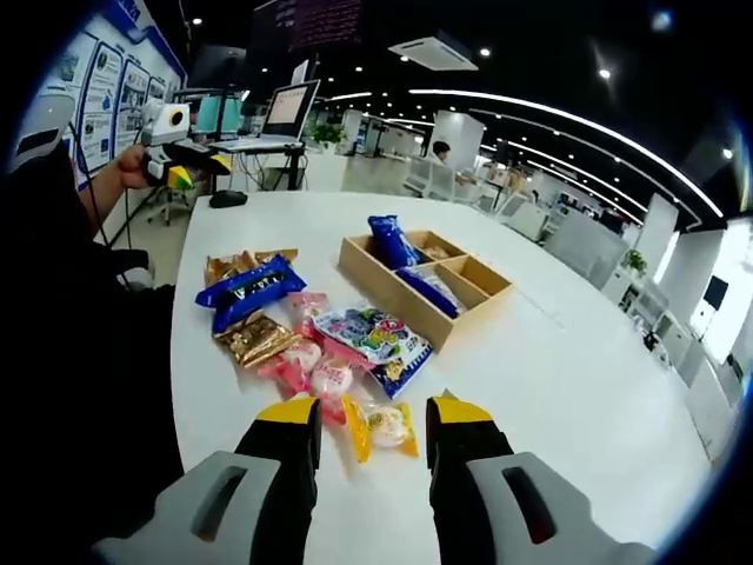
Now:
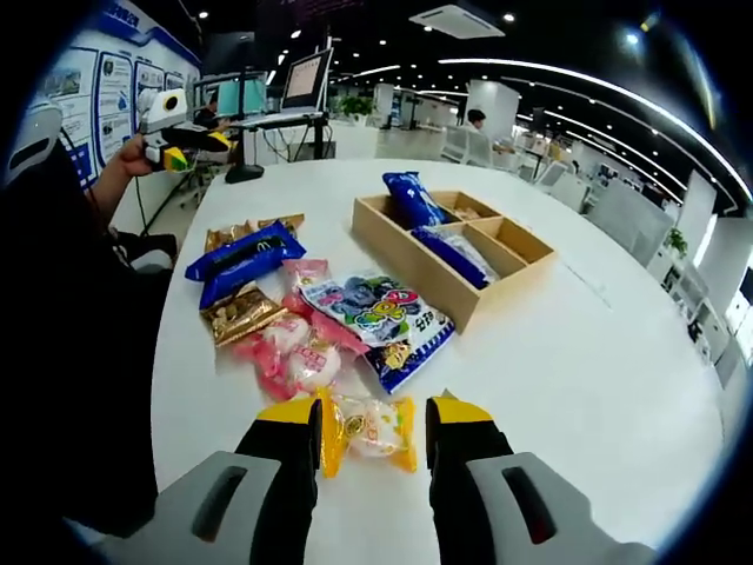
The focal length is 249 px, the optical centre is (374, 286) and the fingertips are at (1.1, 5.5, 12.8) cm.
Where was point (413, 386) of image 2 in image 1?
[407, 394]
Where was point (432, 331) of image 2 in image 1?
[417, 351]
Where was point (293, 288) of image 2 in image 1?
[304, 318]
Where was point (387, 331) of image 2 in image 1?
[386, 352]
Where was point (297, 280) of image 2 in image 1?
[306, 311]
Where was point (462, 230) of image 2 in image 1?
[435, 269]
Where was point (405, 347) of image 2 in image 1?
[400, 364]
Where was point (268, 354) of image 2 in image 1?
[294, 373]
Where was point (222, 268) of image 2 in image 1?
[235, 297]
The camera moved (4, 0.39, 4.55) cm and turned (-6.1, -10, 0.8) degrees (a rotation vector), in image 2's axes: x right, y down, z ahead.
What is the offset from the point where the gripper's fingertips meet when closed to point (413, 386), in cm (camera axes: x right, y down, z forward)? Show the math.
Match in image 1: (407, 394)
Lens distortion: small
Without the rotation = (407, 394) rotated by (6.1, 10, -0.8) degrees = (452, 366)
Parallax in x = 452 − 413 = 39 px
Pixels from centre = 452 − 374 = 78 px
Depth = (focal length × move right − pixels from centre × move ahead) / parallax = (249 × 4 − 78 × 4.55) / 39 = (996 − 354.9) / 39 = 641.1 / 39 = 16.4 cm
Right of the camera ≈ 2.7 cm
Down from the camera ≈ 7.1 cm
From the fingertips = (right, down, depth) − fingertips = (2.7, 7.1, 16.4) − (1.1, 5.5, 12.8) = (1.6, 1.6, 3.6) cm
Between the fingers? no
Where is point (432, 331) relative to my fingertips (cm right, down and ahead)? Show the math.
Match in image 1: (417, 351)
Lens distortion: small
Without the rotation = (417, 351) rotated by (6.1, 10, -0.8) degrees = (463, 325)
Parallax in x = 463 − 432 = 31 px
Pixels from centre = 463 − 374 = 89 px
Depth = (focal length × move right − pixels from centre × move ahead) / parallax = (249 × 4 − 89 × 4.55) / 31 = (996 − 404.95) / 31 = 591.05 / 31 = 19.1 cm
Right of the camera ≈ 4.6 cm
Down from the camera ≈ 3.6 cm
From the fingertips = (right, down, depth) − fingertips = (4.6, 3.6, 19.1) − (1.1, 5.5, 12.8) = (3.5, -1.9, 6.3) cm
Between the fingers? no
